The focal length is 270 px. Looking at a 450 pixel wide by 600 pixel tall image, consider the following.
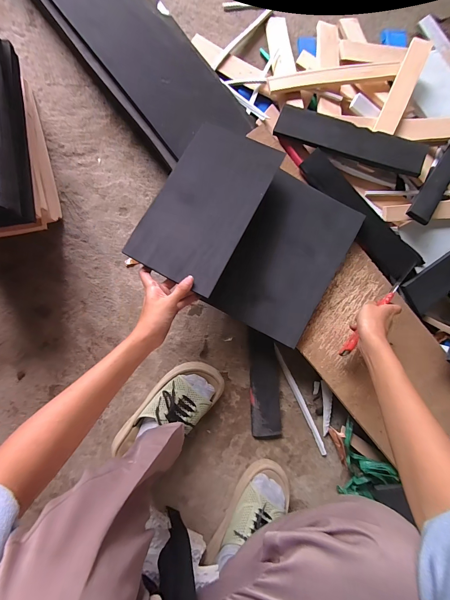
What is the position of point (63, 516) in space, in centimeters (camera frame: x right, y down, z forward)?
(-12.3, 16.5, 20.3)

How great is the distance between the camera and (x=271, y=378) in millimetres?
559

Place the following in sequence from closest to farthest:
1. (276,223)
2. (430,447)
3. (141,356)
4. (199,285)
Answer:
(430,447) < (141,356) < (199,285) < (276,223)

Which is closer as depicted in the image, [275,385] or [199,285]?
[199,285]

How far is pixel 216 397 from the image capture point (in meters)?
0.520

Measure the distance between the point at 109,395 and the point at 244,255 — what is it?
31.4 cm

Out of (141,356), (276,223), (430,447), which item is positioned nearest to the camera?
(430,447)

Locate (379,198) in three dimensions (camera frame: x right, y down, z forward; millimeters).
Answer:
(309, -203, 534)

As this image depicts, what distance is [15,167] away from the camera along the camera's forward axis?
1.271 ft

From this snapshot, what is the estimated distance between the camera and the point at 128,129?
22.12 inches

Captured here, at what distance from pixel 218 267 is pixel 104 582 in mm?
338

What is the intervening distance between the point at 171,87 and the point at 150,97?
47mm

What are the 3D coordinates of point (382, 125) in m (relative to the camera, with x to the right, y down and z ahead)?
(0.304, -0.337, 0.515)

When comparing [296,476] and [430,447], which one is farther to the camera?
[296,476]

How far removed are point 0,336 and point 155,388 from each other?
0.311 metres

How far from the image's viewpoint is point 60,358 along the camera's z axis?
20.32 inches

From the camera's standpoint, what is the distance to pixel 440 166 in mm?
512

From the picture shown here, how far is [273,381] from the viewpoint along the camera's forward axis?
559 mm

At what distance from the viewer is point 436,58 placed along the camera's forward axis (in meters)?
0.585

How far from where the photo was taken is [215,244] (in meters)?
0.418

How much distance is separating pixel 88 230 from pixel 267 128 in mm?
410

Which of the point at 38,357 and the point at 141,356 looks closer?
the point at 141,356

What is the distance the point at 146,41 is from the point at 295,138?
34.3 centimetres
